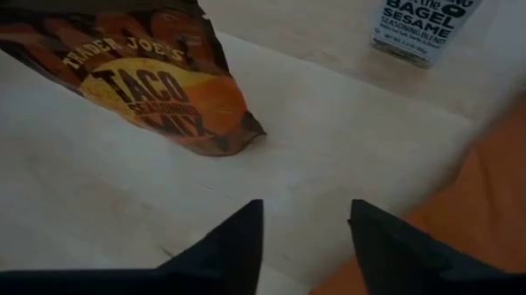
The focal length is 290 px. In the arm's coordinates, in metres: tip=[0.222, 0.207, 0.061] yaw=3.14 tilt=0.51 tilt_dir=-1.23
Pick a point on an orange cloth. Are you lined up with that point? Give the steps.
Orange cloth: at (491, 194)
Going straight down, the gripper lands at: (318, 202)
Gap right in the picture: about 0.092 m
Gap up in the picture: about 0.004 m
Picture right, in the arm's axes = (cos(yaw), sin(yaw)) = (cos(3.14), sin(3.14)) = (-1.000, 0.002)
Picture up, in the arm's axes = (-sin(yaw), cos(yaw)) = (-0.002, -1.000)
Move = gap right * picture right + gap up * picture up = 0.092 * (-1.000, 0.002) + 0.004 * (-0.002, -1.000) = (-0.092, -0.004) m
New position = tip + move = (0.222, 0.207) + (-0.092, -0.004) = (0.130, 0.203) m
Distance to move = sqrt((-0.092)^2 + (-0.004)^2) = 0.092 m
Lined up (within 0.02 m)? 0.092 >= 0.02, so no
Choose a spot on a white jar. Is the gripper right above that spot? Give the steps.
White jar: at (420, 26)
Going straight down, the gripper lands at: (318, 202)
Gap right in the picture: about 0.055 m
Gap up in the picture: about 0.091 m
Picture right, in the arm's axes = (cos(yaw), sin(yaw)) = (cos(3.14), sin(3.14)) = (-1.000, 0.002)
Picture up, in the arm's axes = (-sin(yaw), cos(yaw)) = (-0.002, -1.000)
Move = gap right * picture right + gap up * picture up = 0.055 * (-1.000, 0.002) + 0.091 * (-0.002, -1.000) = (-0.055, -0.091) m
New position = tip + move = (0.222, 0.207) + (-0.055, -0.091) = (0.167, 0.116) m
Distance to move = sqrt((-0.055)^2 + (-0.091)^2) = 0.106 m
Lined up (within 0.02 m)? 0.106 >= 0.02, so no
